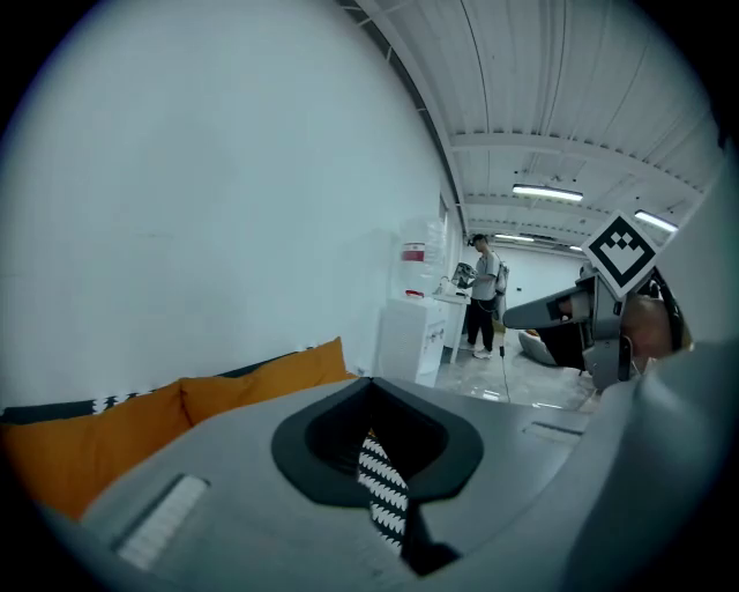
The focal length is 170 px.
What's the depth to point 472,393, in inches? A rough figure will do. Spell it out.
Fifty-three inches.

What's the depth to point 508,206, in inches? A rough figure will do. Spell it out.
One hundred eleven inches.

What's the z-distance of point 475,223 from the camera, in inches? A rough figure will do. Spell it out.
One hundred seventy-one inches.

